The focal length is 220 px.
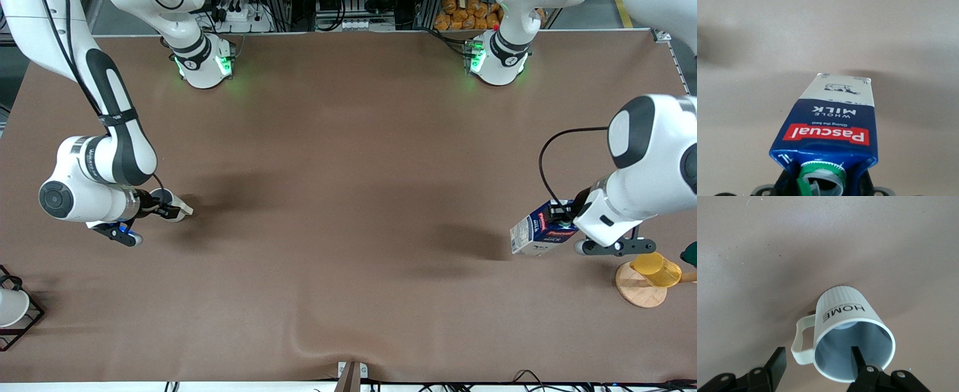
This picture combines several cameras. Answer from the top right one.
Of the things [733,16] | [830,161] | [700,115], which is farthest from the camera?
[700,115]

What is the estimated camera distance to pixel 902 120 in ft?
1.419

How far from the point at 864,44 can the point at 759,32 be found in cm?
19.7

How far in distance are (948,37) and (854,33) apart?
0.172 metres

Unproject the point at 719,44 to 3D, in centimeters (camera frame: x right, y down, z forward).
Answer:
(-20.8, -10.4, 43.5)

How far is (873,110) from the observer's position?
180mm

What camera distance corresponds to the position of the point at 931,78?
406 mm

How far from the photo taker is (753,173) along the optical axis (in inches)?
19.63

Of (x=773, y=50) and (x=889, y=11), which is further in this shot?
(x=773, y=50)

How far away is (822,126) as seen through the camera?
5.95 inches

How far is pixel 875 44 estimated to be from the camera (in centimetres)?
40.3

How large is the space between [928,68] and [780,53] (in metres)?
0.283

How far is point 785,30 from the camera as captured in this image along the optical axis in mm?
415

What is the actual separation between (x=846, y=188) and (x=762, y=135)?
1.198ft

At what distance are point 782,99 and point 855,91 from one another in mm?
263

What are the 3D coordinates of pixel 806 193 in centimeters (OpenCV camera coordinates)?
(-1.2, 5.6, 12.8)

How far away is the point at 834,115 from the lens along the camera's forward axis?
166mm

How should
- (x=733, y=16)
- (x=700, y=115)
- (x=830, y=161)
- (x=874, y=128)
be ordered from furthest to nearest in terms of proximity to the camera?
(x=700, y=115) → (x=733, y=16) → (x=874, y=128) → (x=830, y=161)

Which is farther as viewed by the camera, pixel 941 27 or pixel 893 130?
pixel 893 130

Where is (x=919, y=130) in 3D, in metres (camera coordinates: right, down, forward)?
(0.185, 0.065, 0.433)

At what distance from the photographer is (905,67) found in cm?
40.7

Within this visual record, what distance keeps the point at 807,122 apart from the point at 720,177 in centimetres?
45.4
